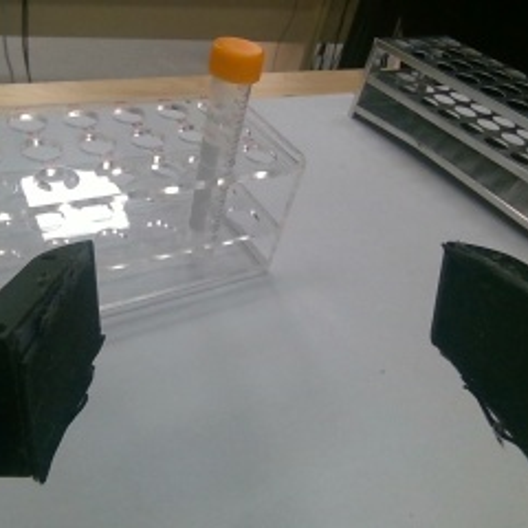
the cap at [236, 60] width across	2.0 cm
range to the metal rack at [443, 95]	40.2 cm
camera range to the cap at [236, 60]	17.9 cm
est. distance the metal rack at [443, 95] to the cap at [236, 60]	29.7 cm
